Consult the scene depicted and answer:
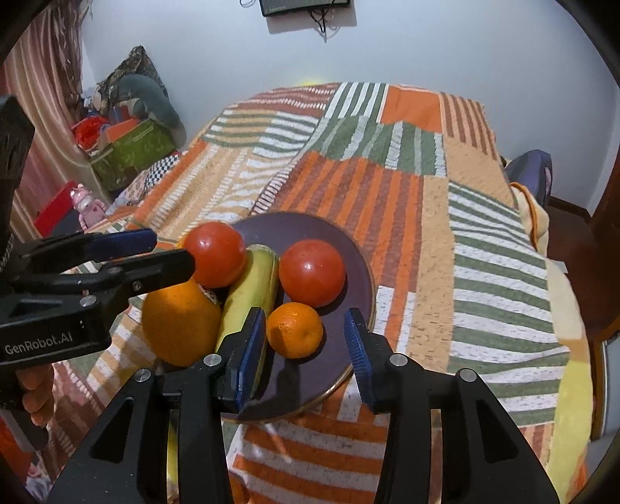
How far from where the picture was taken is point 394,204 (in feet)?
0.815

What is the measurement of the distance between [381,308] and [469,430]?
5.22 inches

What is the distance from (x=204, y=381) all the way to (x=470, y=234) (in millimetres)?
252

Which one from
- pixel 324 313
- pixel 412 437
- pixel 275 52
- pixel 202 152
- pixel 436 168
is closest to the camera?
pixel 412 437

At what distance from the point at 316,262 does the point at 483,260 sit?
0.165 meters

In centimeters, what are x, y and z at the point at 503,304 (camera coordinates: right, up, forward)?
(17.4, -4.1, 15.0)

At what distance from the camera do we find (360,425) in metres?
0.121

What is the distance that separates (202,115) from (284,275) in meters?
1.490

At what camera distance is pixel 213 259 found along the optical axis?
14.9cm

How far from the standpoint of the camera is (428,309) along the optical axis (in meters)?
0.164

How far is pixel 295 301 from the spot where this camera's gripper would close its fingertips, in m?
0.039

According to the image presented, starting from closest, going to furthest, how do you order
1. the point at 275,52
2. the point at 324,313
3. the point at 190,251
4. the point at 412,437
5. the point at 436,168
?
1. the point at 412,437
2. the point at 190,251
3. the point at 324,313
4. the point at 436,168
5. the point at 275,52

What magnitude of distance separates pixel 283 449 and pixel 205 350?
0.085 meters

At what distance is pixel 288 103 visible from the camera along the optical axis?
15.41 inches

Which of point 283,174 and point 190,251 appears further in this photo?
point 283,174

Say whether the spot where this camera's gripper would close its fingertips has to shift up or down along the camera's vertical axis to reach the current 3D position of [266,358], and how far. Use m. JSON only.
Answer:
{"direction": "down", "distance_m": 0.037}

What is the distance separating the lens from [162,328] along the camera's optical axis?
5.21 inches

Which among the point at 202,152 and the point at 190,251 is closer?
the point at 190,251

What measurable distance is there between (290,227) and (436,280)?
143 mm

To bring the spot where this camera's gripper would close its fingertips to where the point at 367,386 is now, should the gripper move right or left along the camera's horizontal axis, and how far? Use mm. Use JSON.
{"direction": "right", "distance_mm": 21}

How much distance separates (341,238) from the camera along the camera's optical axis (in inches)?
7.95

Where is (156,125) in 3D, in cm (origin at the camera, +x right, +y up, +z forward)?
(-92.6, 83.2, 113.9)

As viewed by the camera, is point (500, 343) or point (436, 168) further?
point (436, 168)

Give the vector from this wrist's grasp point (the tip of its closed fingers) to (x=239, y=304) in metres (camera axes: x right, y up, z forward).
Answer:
(-0.044, 0.004, 0.030)

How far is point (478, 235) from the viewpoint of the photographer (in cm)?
19.9

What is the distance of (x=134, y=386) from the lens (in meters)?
0.055

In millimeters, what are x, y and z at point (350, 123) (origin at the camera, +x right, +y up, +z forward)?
(77, 217, 341)
